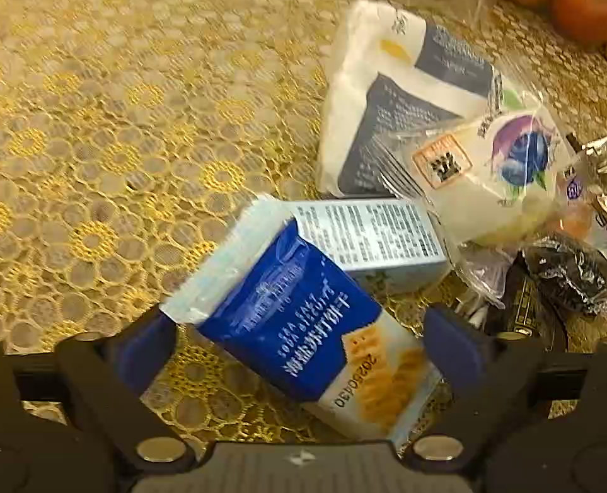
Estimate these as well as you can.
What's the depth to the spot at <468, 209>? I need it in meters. Approximately 0.172 m
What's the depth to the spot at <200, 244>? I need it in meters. Approximately 0.192 m
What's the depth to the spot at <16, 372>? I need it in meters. Approximately 0.080 m
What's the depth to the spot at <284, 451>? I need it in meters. Approximately 0.063 m
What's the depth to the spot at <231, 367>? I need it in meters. Approximately 0.168 m
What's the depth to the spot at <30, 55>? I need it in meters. Approximately 0.227 m
